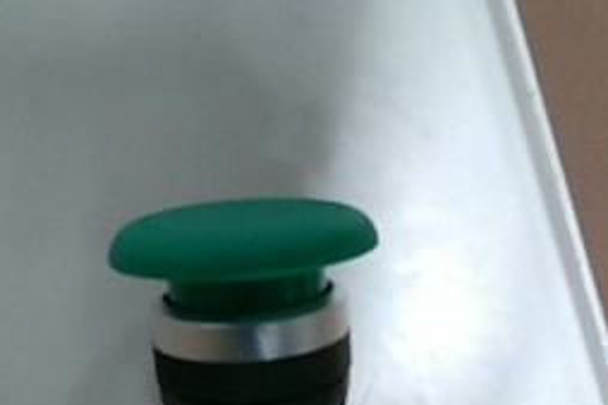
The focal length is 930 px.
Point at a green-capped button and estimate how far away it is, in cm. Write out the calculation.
Position in the image: (252, 255)
Opposite edges: (108, 257), (353, 257)
Size in pixels = 353 − 108 = 245 px
Actual size ≈ 3.5 cm
Distance = focal length × actual size ÷ size in pixels = 930 × 3.5 ÷ 245 = 13.3 cm
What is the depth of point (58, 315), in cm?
17.7
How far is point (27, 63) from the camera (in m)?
0.172
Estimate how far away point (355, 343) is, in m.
0.186
